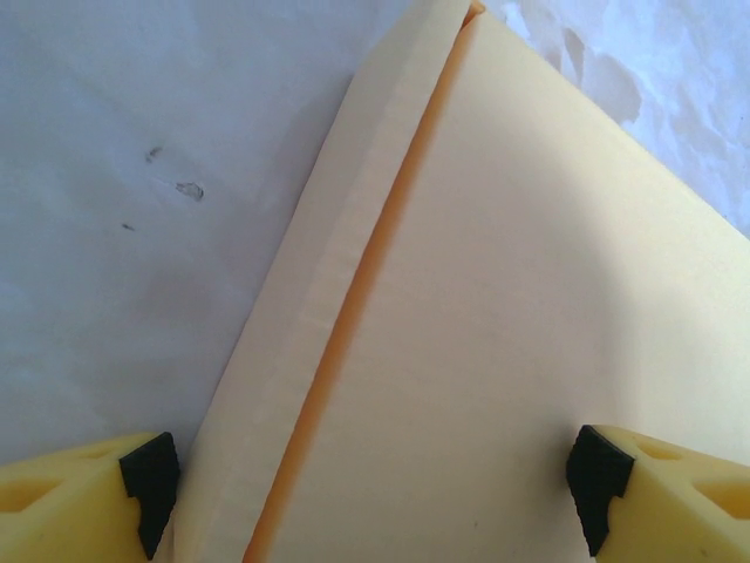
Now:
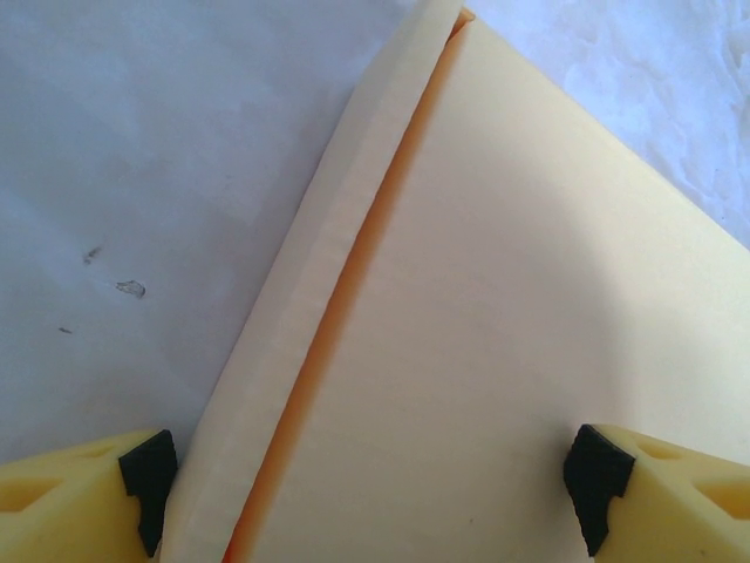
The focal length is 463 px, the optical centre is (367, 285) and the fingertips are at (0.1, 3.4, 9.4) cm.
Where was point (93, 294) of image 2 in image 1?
[154, 193]
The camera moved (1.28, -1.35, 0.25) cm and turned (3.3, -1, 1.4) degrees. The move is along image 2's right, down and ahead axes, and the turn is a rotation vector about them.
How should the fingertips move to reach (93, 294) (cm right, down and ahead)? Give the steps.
Same point in image 1: (154, 193)
Lens distortion: small
With the camera's turn undone = (154, 193) rotated by (-3.3, 1, -1.4) degrees = (164, 226)
Shift in x = 164 − 93 = 71 px
Pixels from centre = 164 − 367 = -203 px
Depth = (focal length × move right − pixels from centre × move ahead) / shift = (463 × 1.28 − (-203) × 0.25) / 71 = (592.64 − (-50.75)) / 71 = 643.39 / 71 = 9.1 cm
Right of the camera = (x − centre x) × depth / focal length = (93 − 367) × 9.1 / 463 = -5.4 cm
Down from the camera = (y − centre y) × depth / focal length = (294 − 285) × 9.1 / 463 = 0.2 cm
From the fingertips = (right, down, depth) − fingertips = (-5.4, 0.2, 9.1) − (0.1, 3.4, 9.4) = (-5.5, -3.2, -0.3) cm
Would closing now pinch that exact spot? no
